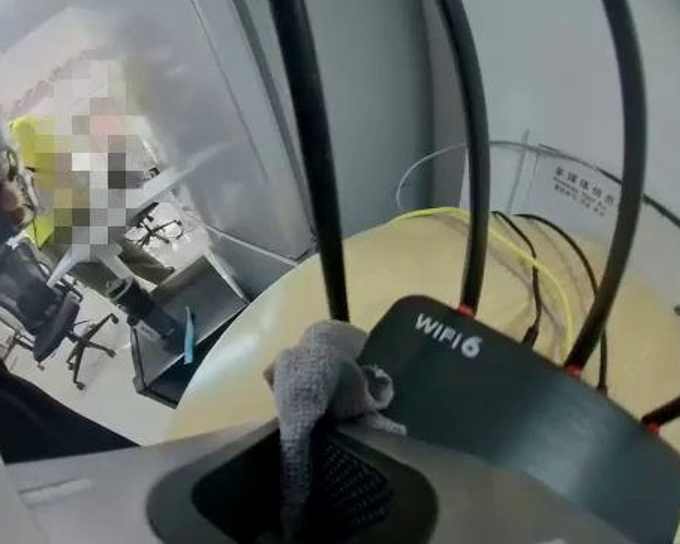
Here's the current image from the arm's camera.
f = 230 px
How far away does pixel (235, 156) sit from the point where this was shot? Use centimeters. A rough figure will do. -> 24 centimeters.
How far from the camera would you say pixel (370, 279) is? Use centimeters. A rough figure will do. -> 23 centimeters.
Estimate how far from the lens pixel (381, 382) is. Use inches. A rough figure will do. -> 4 inches.
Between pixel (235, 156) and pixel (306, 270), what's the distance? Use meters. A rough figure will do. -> 0.16 meters.
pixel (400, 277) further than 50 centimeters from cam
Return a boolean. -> False
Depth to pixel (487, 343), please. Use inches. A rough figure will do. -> 5 inches.
